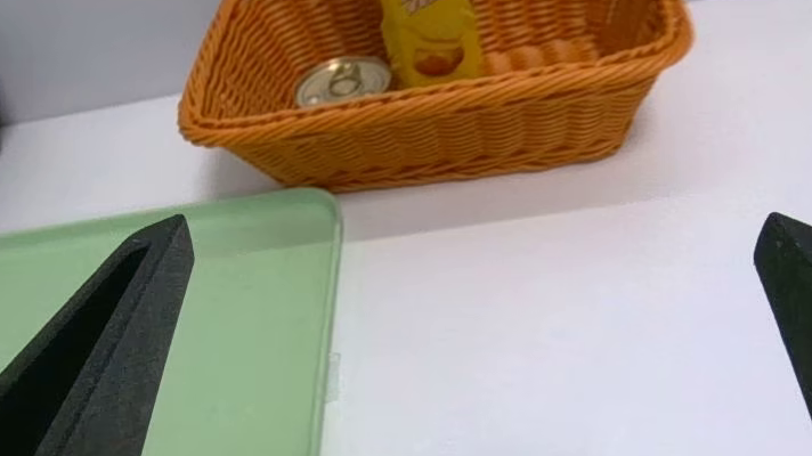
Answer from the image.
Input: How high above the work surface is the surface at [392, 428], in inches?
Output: Approximately 0.0 in.
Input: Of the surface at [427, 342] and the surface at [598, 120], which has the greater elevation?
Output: The surface at [598, 120].
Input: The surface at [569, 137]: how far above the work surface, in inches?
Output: Approximately 1.2 in.
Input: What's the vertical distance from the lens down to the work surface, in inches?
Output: Approximately 12.2 in.
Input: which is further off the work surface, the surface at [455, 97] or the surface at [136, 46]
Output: The surface at [455, 97].
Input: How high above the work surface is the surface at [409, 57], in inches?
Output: Approximately 2.6 in.
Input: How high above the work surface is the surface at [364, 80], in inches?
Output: Approximately 1.3 in.
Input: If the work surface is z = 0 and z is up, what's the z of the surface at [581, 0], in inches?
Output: Approximately 1.5 in.
